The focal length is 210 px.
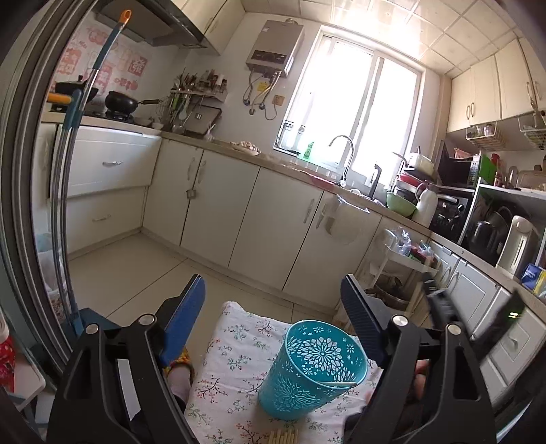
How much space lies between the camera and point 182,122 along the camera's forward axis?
1.47 m

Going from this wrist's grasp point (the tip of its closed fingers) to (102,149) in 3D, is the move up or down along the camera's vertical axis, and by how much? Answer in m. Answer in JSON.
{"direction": "up", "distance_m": 0.385}

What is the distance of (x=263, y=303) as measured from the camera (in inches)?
47.29

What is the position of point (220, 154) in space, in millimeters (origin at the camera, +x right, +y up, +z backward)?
(-292, 388, -1141)

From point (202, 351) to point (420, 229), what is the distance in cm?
132.1

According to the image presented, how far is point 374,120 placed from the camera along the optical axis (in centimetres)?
150.8

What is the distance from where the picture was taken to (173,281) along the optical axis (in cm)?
107.8

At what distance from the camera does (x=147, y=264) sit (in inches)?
43.59

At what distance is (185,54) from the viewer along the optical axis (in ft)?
4.47

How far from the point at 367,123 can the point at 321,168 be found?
0.60m

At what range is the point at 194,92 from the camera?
4.661 feet

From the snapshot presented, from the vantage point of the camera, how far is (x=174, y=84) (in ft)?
4.70

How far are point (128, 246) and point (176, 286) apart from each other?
477mm

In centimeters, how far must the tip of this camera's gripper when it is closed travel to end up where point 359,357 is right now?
24.3

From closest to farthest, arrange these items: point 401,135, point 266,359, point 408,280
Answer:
point 266,359 → point 408,280 → point 401,135

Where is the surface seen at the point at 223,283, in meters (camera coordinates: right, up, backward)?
(-0.299, -0.381, -1.247)

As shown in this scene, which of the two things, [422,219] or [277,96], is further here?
[277,96]

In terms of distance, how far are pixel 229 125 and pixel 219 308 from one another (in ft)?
4.54

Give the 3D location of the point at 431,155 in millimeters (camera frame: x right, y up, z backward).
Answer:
(1349, 559, -1329)

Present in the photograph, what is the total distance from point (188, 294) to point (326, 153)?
1.68 m

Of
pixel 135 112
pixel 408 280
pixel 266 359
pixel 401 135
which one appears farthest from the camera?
pixel 401 135

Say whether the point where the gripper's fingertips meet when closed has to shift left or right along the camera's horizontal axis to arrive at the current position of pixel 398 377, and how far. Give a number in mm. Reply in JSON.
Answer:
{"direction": "right", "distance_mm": 38}

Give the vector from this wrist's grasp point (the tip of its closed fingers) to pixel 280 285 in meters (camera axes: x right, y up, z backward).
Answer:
(0.053, -0.356, -1.126)

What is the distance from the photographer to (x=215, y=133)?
161.8 centimetres

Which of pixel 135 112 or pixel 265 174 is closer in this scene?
pixel 265 174

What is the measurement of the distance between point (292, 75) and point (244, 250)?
144.3 cm
